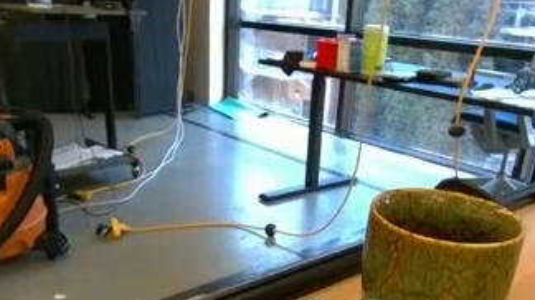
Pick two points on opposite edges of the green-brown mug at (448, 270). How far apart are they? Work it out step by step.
Physical span ≈ 9.4 cm
Endpoints: (364, 247), (509, 288)
Apparent span = √((509 - 364)² + (288 - 247)²) = 151 px
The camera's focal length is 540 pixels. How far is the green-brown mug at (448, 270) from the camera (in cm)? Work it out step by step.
Distance from the camera = focal length · physical span / apparent span = 540 · 9.4 / 151 = 33.6 cm
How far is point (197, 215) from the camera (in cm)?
304.5
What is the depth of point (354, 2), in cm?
418.1
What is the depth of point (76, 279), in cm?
227.0
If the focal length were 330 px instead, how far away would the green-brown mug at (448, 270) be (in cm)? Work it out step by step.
Distance from the camera = focal length · physical span / apparent span = 330 · 9.4 / 151 = 20.5 cm
